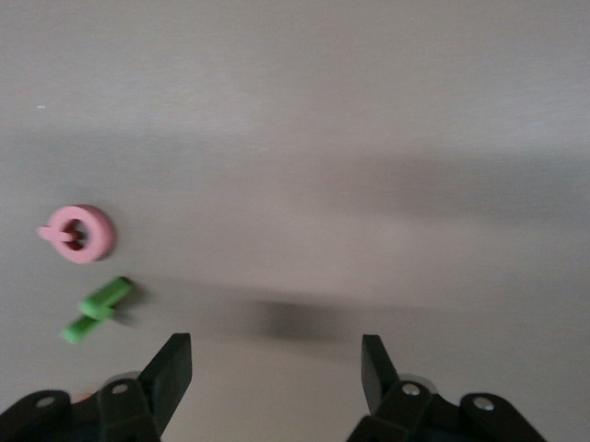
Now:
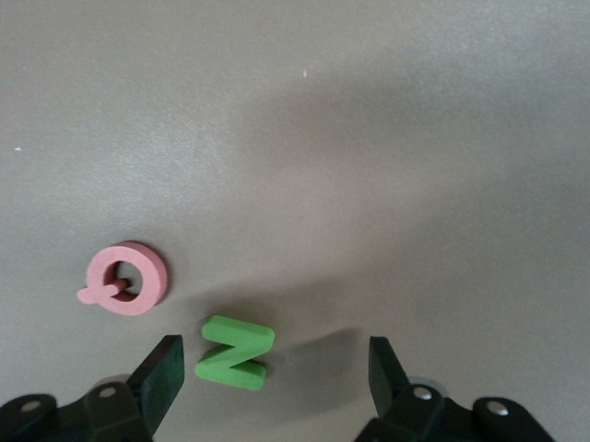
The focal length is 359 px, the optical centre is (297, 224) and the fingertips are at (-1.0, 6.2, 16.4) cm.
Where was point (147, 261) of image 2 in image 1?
[100, 227]
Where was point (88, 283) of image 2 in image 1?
[49, 224]
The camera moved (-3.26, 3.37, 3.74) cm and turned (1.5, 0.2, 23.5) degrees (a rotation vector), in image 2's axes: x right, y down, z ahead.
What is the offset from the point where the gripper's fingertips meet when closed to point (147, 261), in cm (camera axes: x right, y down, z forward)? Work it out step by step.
Same point in image 1: (100, 227)
Lens distortion: small
With the camera's turn undone = (100, 227) rotated by (-1.5, -0.2, -23.5) degrees = (117, 315)
Disparity in y = 315 − 261 = 54 px
Pixels from centre = 315 − 224 = 91 px
Depth = (focal length × move down − pixels from centre × move ahead) ÷ disparity = (359 × 3.37 − 91 × 3.74) ÷ 54 = (1209.83 − 340.34) ÷ 54 = 869.49 ÷ 54 = 16.1 cm
Right of the camera = (x − centre x) × depth ÷ focal length = (147 − 297) × 16.1 ÷ 359 = -6.7 cm
Down from the camera = (y − centre y) × depth ÷ focal length = (261 − 224) × 16.1 ÷ 359 = 1.7 cm
From the fingertips = (right, down, depth) − fingertips = (-6.7, 1.7, 16.1) − (-1.0, 6.2, 16.4) = (-5.7, -4.5, -0.3) cm
Between the fingers? no
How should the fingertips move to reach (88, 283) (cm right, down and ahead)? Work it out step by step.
Same point in image 1: (49, 224)
Lens distortion: small
With the camera's turn undone = (49, 224) rotated by (-1.5, -0.2, -23.5) degrees = (69, 333)
Disparity in y = 333 − 283 = 50 px
Pixels from centre = 333 − 224 = 109 px
Depth = (focal length × move down − pixels from centre × move ahead) ÷ disparity = (359 × 3.37 − 109 × 3.74) ÷ 50 = (1209.83 − 407.66) ÷ 50 = 802.17 ÷ 50 = 16.0 cm
Right of the camera = (x − centre x) × depth ÷ focal length = (88 − 297) × 16.0 ÷ 359 = -9.3 cm
Down from the camera = (y − centre y) × depth ÷ focal length = (283 − 224) × 16.0 ÷ 359 = 2.6 cm
From the fingertips = (right, down, depth) − fingertips = (-9.3, 2.6, 16.0) − (-1.0, 6.2, 16.4) = (-8.3, -3.6, -0.4) cm
Between the fingers? no
